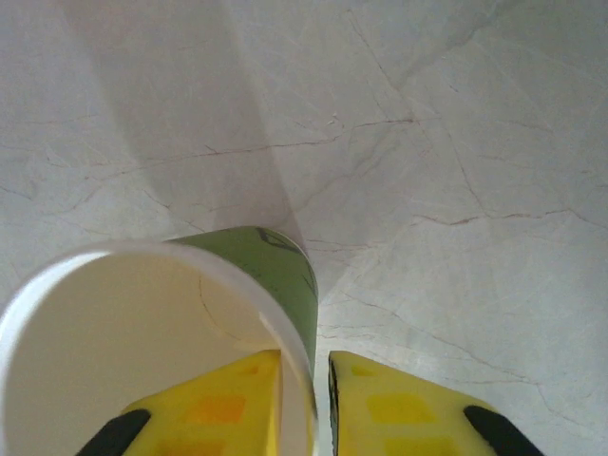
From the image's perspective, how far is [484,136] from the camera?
170 millimetres

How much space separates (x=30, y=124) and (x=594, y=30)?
27.8 cm

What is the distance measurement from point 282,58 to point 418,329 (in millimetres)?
149

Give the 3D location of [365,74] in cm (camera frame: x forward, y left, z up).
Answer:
(17.4, -3.1, 7.2)

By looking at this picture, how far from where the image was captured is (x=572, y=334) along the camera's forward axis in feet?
0.579

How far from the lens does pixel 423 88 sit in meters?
0.171

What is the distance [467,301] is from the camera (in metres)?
0.182

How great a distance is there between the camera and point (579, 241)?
0.170m

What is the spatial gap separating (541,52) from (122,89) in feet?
0.659

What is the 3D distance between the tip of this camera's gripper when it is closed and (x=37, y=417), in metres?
0.078

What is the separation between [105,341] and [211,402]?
0.247ft

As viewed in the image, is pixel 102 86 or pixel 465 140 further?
pixel 102 86

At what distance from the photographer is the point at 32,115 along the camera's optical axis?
7.97 inches

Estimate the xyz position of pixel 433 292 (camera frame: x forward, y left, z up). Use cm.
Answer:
(18.4, -6.6, -3.1)

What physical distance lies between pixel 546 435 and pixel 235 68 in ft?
0.786

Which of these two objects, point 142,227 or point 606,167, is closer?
point 606,167

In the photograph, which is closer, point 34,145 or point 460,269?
point 460,269

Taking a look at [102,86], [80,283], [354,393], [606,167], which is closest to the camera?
[354,393]

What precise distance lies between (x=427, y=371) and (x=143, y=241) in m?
0.165

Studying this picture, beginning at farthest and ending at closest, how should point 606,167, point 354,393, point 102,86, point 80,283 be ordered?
point 102,86 > point 606,167 > point 80,283 > point 354,393

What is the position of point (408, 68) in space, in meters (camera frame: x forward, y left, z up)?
(0.171, -0.050, 0.074)

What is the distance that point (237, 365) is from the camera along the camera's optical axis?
0.081 m

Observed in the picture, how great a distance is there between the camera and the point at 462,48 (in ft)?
0.545

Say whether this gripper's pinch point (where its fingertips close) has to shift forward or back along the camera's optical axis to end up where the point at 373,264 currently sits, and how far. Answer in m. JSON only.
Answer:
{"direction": "forward", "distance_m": 0.093}

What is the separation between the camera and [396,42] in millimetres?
170

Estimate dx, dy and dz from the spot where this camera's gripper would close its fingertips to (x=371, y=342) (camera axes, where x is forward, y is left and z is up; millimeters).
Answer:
(99, -36, -23)

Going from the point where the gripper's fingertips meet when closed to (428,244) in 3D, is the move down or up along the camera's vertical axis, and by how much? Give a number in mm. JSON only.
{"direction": "up", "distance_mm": 28}
